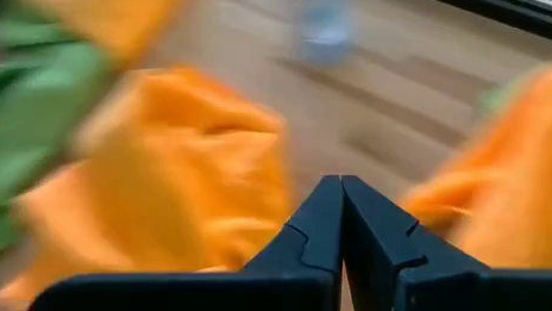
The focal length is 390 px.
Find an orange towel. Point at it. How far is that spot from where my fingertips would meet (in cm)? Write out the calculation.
Where the fingertips would meet: pixel (346, 192), depth: about 10.9 cm
Orange towel: pixel (170, 203), depth: about 30.2 cm
Forward = object depth - fingertip depth = 30.2 - 10.9 = 19.3 cm
Right of the fingertips: about -11.8 cm
Down from the fingertips: about 4.2 cm
Distance = sqrt(forward^2 + right^2 + down^2) = sqrt(19.3^2 + (-11.8)^2 + 4.2^2) = 23.0 cm
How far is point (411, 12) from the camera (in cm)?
39.7
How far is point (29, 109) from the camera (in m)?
0.400
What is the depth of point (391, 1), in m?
0.407
